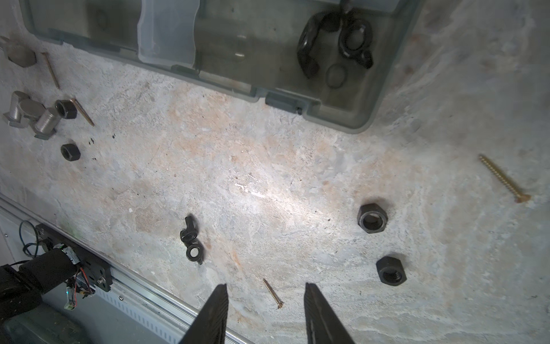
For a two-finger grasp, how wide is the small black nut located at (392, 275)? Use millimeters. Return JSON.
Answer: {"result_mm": 20}
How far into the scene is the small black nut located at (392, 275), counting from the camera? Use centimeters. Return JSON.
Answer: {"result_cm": 17.4}
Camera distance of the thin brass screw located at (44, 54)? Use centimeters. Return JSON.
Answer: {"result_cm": 24.4}
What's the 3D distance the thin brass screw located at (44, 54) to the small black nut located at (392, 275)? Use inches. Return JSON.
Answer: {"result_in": 18.2}
